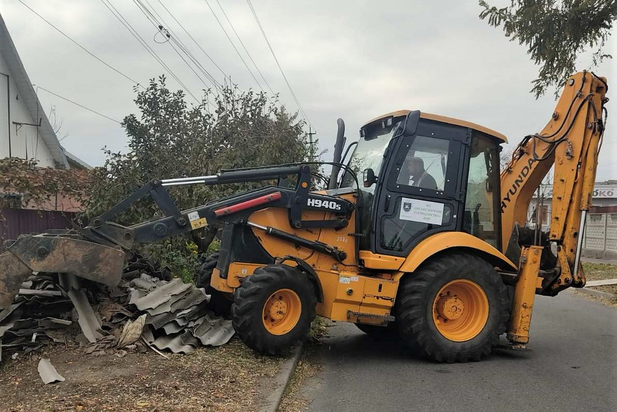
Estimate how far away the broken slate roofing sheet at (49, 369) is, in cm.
460.2
